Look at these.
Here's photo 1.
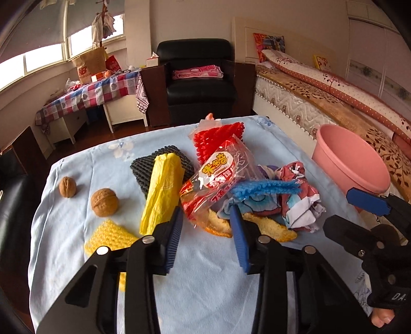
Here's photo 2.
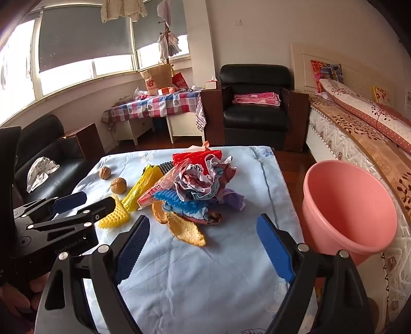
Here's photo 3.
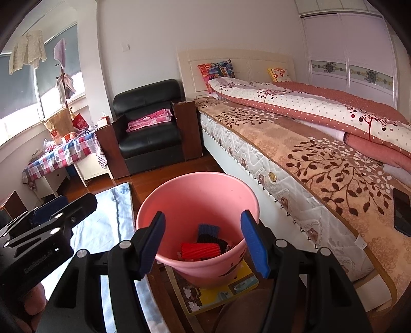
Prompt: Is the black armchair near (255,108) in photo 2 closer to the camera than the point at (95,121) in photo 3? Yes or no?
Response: yes

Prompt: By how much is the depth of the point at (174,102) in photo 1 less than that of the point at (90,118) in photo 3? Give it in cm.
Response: 42.7 cm

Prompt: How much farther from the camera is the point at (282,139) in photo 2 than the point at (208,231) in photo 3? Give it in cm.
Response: 78.0 cm

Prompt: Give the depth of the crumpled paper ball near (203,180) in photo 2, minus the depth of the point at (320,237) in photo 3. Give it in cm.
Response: -14.8 cm

